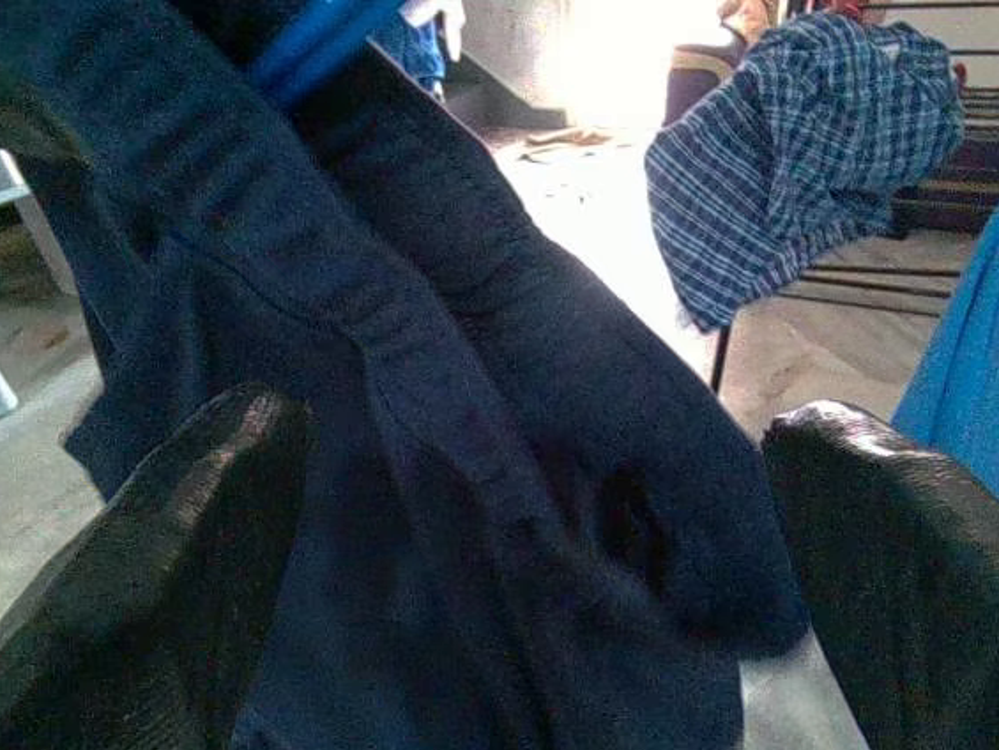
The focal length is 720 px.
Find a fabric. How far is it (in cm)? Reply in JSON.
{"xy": [837, 114], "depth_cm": 56.7}
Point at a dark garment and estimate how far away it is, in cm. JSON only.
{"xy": [927, 584], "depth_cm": 6.8}
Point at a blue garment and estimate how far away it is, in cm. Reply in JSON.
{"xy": [978, 402], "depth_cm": 56.6}
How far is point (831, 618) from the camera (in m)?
0.086
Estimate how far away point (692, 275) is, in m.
0.628
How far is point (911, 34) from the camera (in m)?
0.598
